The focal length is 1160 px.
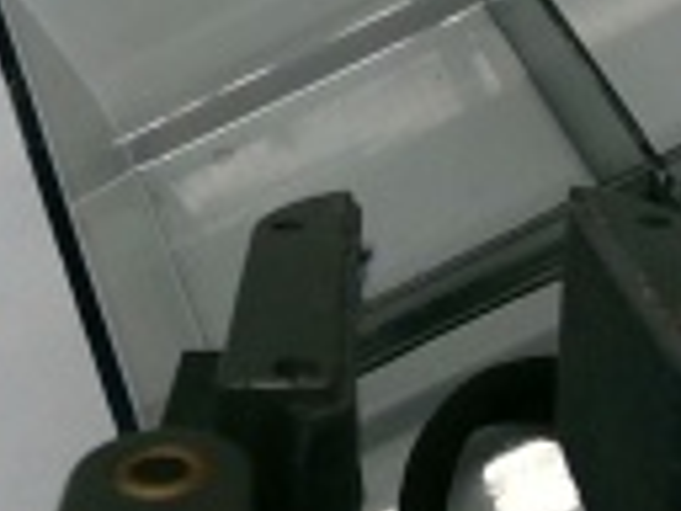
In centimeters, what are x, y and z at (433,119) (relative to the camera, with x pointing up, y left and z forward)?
(2.0, -1.3, 16.6)

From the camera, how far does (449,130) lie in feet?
0.541

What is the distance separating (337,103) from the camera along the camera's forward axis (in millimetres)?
171

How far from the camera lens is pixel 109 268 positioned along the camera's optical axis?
0.127 meters

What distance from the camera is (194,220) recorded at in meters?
0.168

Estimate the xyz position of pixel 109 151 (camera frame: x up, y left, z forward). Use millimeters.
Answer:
(15, 32, 162)

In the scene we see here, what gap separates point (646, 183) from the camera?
0.432 feet

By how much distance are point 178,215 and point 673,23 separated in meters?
0.076

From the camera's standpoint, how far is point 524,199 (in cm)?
15.8

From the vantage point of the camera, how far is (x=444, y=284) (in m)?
0.144

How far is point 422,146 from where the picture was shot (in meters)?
0.165

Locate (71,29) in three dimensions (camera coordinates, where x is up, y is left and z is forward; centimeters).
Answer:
(3.1, 3.7, 15.7)

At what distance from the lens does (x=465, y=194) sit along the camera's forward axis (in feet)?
0.525

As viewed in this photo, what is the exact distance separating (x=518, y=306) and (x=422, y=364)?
0.58 inches
